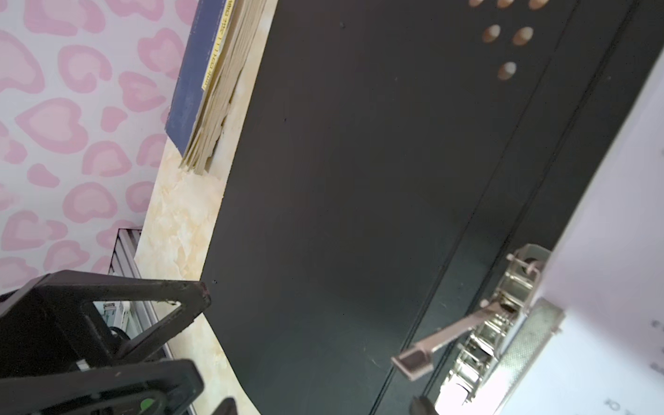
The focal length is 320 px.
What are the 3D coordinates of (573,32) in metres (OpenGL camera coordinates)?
(0.103, 0.069, -0.145)

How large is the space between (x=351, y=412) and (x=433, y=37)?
215 millimetres

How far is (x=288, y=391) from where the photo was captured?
22.8 centimetres

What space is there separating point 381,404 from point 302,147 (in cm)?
17.5

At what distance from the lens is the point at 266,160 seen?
279 millimetres

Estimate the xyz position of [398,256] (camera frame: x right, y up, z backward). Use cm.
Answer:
(3.8, -2.7, -18.4)

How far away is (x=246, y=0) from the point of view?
0.989 feet

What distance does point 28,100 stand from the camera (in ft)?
1.321

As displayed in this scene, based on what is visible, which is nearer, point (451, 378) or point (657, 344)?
point (657, 344)

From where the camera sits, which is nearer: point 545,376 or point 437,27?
point 545,376

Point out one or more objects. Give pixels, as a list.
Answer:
- raised clip lever [440, 342]

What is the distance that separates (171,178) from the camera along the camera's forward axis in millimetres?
416

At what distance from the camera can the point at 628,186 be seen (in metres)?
0.124

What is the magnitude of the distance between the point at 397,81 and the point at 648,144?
11.9cm

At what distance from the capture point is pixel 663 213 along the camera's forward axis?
0.117m

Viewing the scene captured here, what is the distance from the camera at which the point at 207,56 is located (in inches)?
13.58

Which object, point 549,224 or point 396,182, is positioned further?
point 396,182

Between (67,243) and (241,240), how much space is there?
0.409 meters
